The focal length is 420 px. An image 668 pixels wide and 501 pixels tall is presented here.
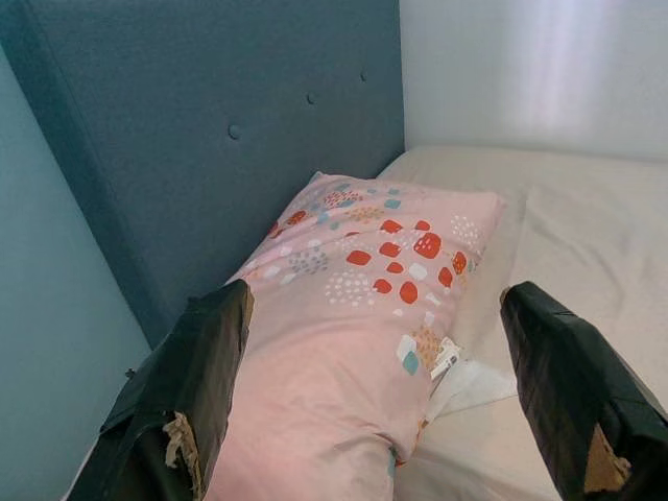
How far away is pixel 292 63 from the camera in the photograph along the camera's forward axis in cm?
71.9

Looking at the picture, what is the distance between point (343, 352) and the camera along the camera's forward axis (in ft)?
1.395

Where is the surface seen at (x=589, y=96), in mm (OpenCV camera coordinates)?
(564, -328, 939)

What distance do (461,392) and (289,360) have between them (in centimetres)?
23.1

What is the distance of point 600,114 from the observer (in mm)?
946

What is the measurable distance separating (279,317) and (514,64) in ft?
2.801

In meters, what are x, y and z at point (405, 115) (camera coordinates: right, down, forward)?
(0.192, -0.351, 1.156)

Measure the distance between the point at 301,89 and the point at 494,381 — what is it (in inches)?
22.17

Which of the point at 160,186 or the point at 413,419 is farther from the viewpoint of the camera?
the point at 160,186

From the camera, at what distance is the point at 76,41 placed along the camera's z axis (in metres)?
0.426

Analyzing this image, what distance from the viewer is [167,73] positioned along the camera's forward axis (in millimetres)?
517

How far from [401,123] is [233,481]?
0.978 metres

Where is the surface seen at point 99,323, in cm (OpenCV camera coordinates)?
(-33.2, 11.1, 59.6)

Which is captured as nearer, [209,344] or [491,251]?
[209,344]

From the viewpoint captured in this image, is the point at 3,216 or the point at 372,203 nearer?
the point at 3,216

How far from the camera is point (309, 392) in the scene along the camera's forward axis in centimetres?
39.4

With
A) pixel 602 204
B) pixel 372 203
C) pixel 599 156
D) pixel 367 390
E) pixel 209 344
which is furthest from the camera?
pixel 599 156

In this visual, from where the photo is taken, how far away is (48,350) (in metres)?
0.543

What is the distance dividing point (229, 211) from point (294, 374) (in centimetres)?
32.4

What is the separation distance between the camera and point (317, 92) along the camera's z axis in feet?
2.620

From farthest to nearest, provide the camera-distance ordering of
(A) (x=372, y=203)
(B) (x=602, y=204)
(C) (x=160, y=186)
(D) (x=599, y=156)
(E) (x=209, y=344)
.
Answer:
(D) (x=599, y=156) > (B) (x=602, y=204) > (A) (x=372, y=203) > (C) (x=160, y=186) > (E) (x=209, y=344)

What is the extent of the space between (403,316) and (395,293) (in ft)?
0.099

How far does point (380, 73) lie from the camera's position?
99.1 cm
